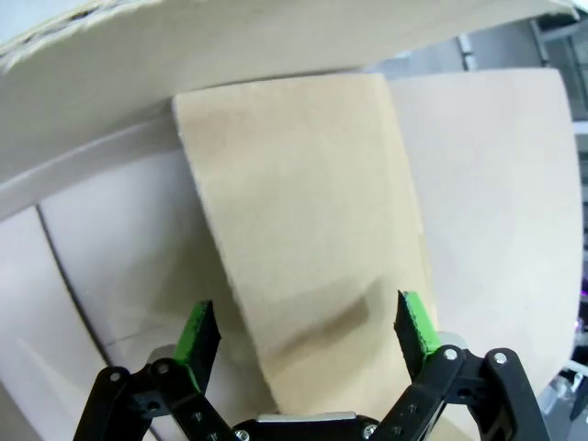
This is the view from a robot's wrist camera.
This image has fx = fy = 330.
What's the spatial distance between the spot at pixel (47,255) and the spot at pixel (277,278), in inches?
7.4 in
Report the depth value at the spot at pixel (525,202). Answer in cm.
37.5 cm
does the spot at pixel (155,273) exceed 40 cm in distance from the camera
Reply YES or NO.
NO
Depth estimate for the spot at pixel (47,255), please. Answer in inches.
7.9 in
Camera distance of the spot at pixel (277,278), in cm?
13.6 cm
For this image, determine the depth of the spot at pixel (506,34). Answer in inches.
64.4 in
